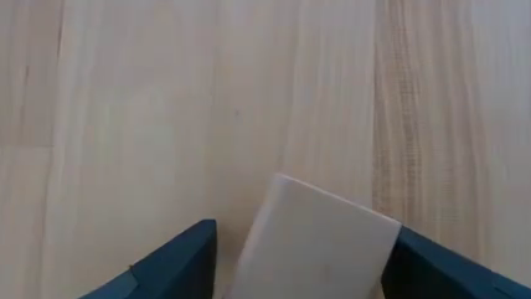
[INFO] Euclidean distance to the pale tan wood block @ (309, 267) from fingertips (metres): 0.017
